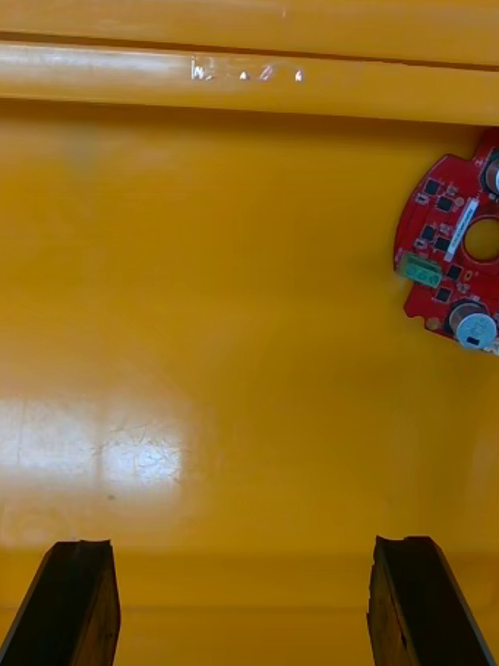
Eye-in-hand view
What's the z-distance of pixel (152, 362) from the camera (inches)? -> 10.4 inches
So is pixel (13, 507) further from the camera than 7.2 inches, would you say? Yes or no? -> yes
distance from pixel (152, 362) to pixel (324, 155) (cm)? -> 11.8 centimeters
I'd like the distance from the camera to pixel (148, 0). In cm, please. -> 14.6 centimeters
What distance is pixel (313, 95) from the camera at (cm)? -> 15.9 centimeters
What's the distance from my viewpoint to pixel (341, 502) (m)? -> 0.304 meters
